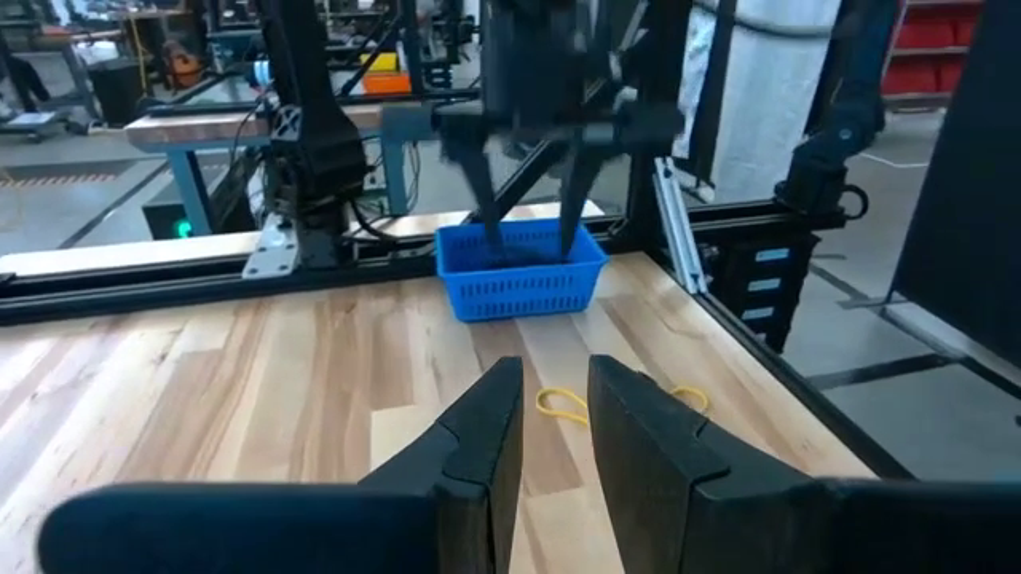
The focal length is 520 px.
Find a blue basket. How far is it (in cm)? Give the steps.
Location: (522, 273)
Endpoints: (438, 274), (605, 263)
Size in pixels = √((605 − 438)² + (274 − 263)²) = 167 px
Actual size ≈ 14.9 cm
Depth = focal length × actual size / size in pixels = 520 × 14.9 / 167 = 46.4 cm
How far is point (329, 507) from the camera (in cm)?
3.5
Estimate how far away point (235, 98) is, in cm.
159.0
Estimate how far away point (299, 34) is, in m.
0.447
